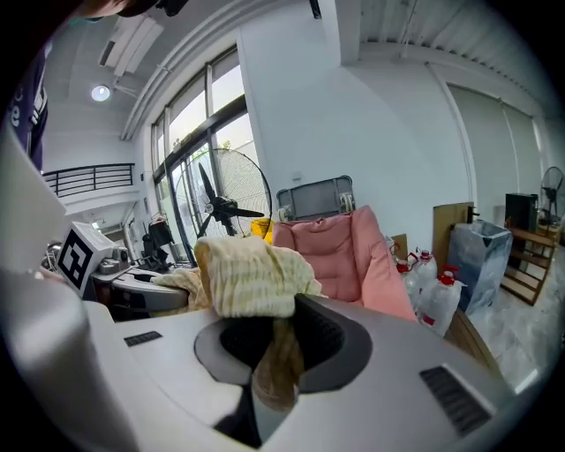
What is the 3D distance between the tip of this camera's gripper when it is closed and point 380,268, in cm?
59.7

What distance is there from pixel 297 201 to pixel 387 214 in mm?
908

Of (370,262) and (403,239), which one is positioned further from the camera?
(403,239)

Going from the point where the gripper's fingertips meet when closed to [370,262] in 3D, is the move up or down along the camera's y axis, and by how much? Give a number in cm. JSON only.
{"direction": "down", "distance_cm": 12.2}

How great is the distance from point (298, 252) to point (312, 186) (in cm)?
61.8

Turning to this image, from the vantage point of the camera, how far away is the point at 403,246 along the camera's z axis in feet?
3.554

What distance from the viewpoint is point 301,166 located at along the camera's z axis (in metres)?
1.292

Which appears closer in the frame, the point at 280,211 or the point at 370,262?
the point at 370,262

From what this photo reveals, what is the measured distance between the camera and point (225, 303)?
7.1cm

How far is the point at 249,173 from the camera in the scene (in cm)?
182.3

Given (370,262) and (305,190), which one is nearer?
(370,262)

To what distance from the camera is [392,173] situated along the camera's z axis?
101.8 centimetres

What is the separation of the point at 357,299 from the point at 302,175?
3.845ft

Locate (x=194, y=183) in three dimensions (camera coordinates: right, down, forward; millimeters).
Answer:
(-1749, -859, 2262)

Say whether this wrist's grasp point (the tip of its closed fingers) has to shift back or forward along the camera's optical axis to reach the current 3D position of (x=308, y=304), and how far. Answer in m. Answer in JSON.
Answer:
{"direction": "back", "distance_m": 0.019}

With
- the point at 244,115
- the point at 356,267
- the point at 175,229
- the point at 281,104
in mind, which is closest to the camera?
the point at 356,267

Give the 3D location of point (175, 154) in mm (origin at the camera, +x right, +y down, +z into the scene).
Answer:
(-2364, -1568, 2216)

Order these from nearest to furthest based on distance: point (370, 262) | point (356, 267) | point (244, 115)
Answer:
point (370, 262)
point (356, 267)
point (244, 115)

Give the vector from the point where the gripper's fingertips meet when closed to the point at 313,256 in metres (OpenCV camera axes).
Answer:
(0.191, 0.130, 0.703)

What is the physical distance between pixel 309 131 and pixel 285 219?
93.5 cm

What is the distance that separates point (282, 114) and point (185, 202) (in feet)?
8.333

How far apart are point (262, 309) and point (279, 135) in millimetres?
1593

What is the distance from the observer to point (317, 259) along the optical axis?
0.794 meters

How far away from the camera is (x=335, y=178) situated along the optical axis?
1.052 m

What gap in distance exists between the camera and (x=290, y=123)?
121.3 centimetres

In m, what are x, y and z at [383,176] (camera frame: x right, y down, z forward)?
(0.944, -0.485, 1.056)

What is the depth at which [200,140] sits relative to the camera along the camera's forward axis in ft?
6.574
